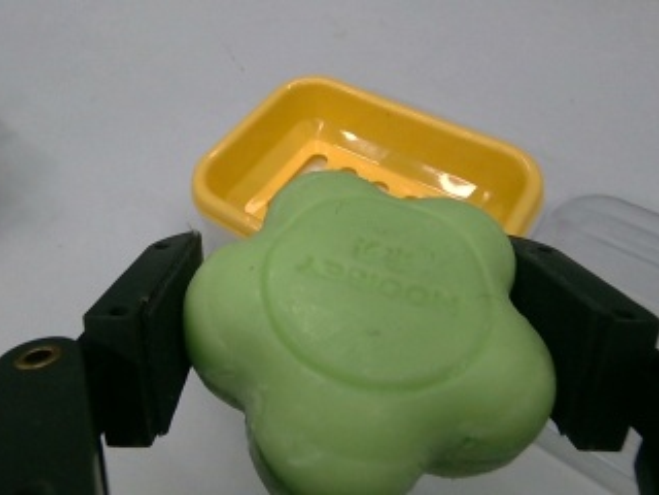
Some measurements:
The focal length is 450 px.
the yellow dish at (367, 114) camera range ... 21.1 cm.
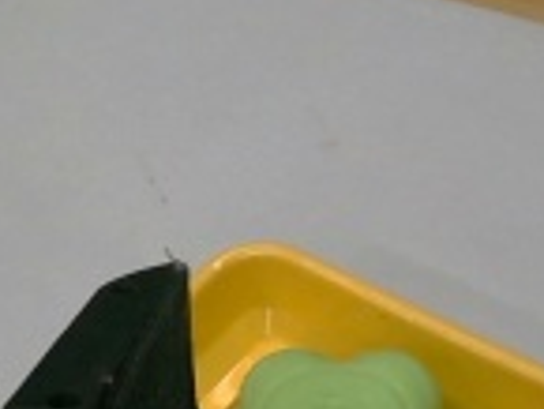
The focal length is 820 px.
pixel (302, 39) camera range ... 39.4 cm.
